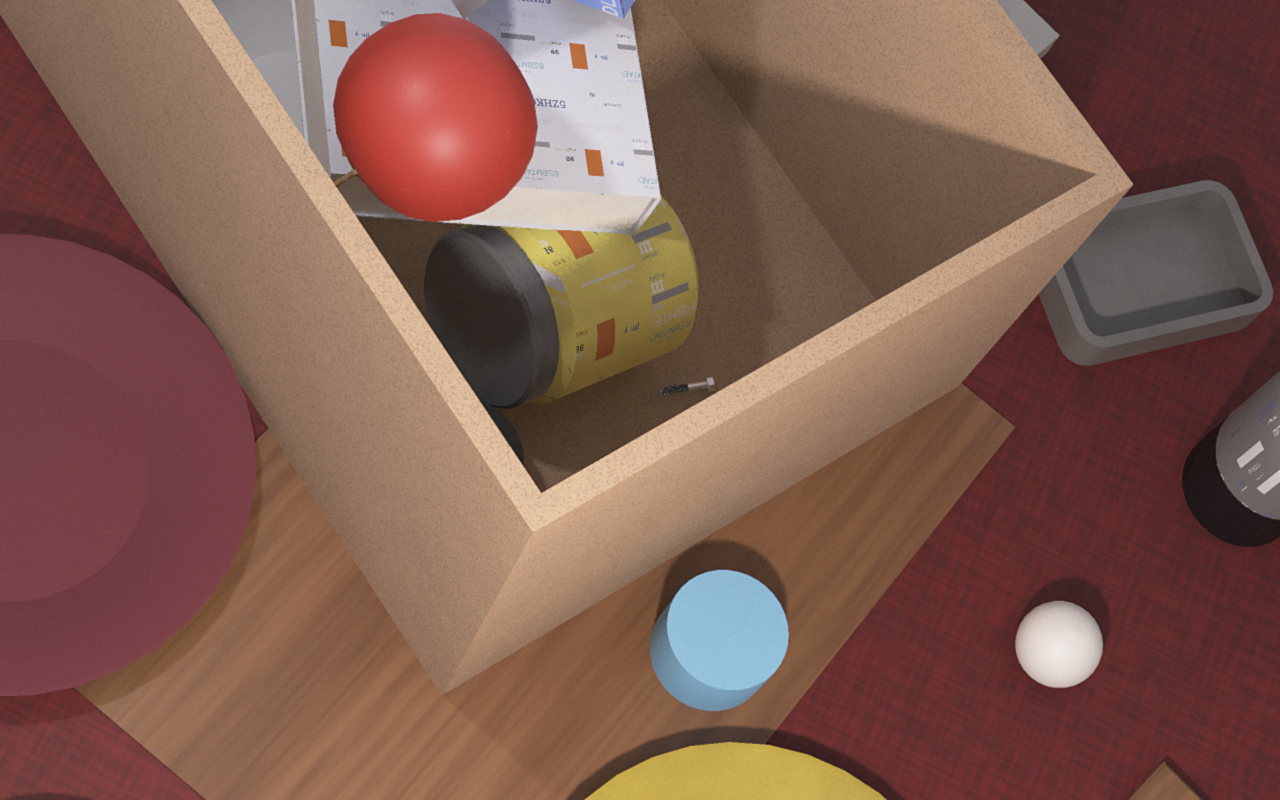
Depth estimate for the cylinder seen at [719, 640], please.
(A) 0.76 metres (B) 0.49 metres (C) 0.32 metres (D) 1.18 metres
(D)
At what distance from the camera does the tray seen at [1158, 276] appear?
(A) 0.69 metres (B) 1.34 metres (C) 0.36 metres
(B)
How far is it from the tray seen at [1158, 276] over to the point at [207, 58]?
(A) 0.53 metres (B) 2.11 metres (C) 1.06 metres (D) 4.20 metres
(A)
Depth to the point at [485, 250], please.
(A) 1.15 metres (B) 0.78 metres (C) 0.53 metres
(A)
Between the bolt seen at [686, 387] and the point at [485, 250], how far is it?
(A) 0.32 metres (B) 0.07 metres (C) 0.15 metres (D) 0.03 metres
(C)
